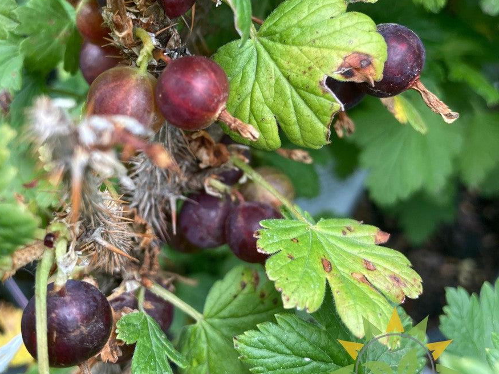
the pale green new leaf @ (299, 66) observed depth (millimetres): 140
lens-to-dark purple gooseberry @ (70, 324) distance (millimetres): 132
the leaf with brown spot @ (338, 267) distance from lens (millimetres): 146
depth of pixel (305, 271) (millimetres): 143
